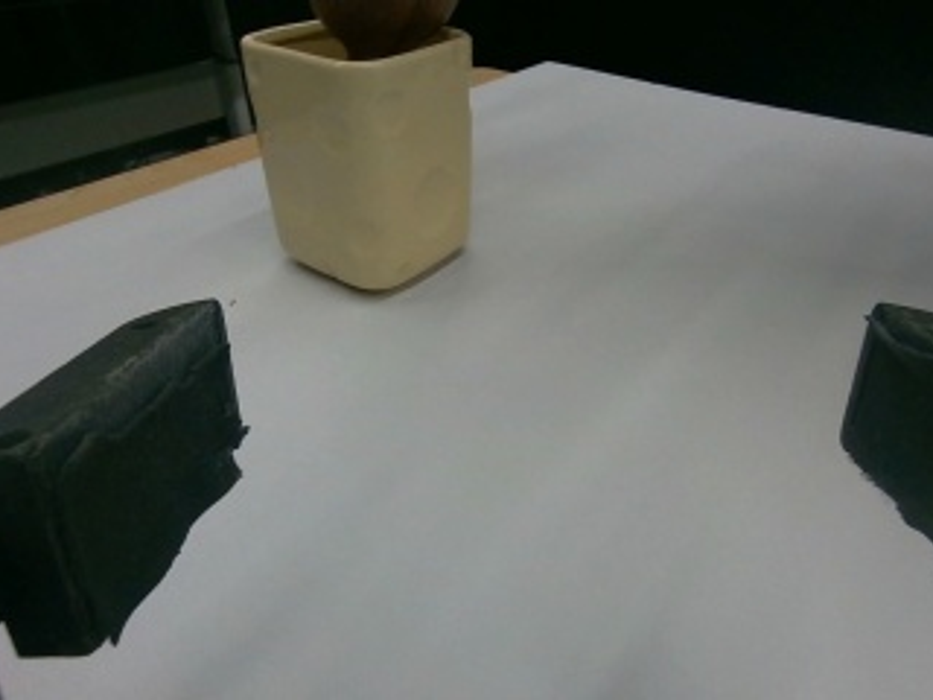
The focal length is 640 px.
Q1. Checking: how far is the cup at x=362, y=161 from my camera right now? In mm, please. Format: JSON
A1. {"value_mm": 266}

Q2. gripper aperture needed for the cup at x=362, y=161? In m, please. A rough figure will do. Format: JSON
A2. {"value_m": 0.10}

